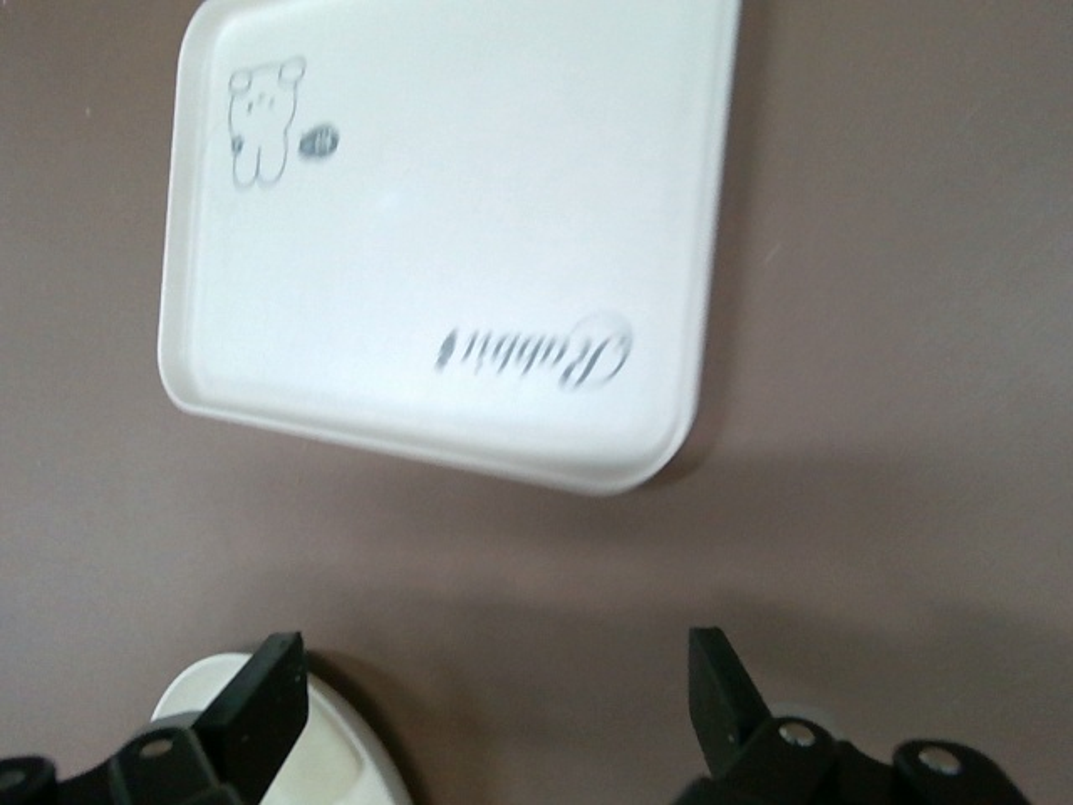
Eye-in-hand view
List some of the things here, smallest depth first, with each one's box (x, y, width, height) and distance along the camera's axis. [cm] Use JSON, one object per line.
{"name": "white rectangular tray", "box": [159, 0, 579, 493], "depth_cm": 27.5}
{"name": "white round dish", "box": [153, 652, 258, 153], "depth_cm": 28.4}

